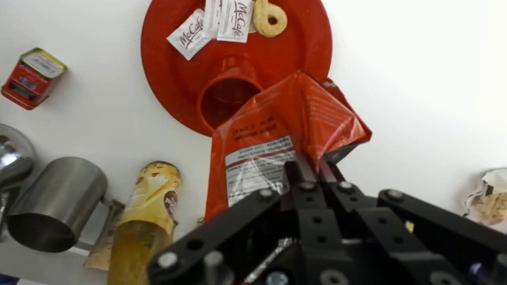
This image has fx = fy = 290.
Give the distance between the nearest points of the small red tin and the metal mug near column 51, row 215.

10.9 cm

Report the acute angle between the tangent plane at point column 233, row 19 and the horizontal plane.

2°

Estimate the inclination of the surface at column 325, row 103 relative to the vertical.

23°

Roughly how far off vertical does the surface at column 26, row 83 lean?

84°

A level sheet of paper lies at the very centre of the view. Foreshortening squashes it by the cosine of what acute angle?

33°

